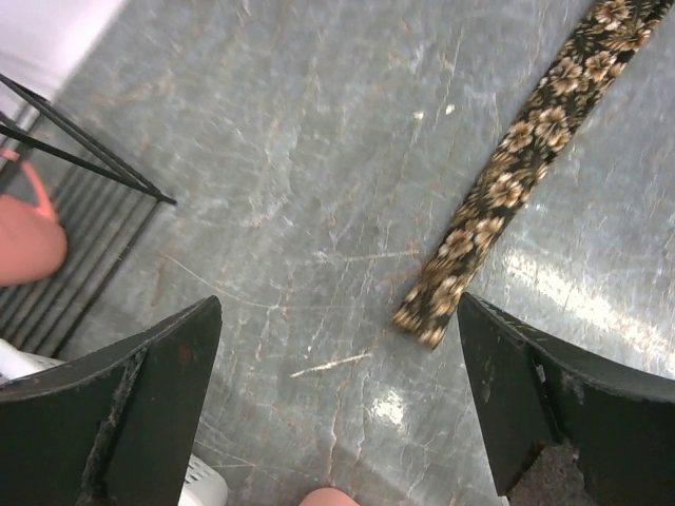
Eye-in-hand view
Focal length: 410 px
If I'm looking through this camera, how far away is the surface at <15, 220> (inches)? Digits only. 12.5
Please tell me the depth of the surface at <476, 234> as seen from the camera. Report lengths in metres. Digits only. 0.309
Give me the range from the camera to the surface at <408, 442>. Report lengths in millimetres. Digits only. 310
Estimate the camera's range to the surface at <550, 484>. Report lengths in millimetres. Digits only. 84
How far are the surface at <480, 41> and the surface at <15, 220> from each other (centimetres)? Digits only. 40.4
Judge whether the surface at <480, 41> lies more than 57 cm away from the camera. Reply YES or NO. NO
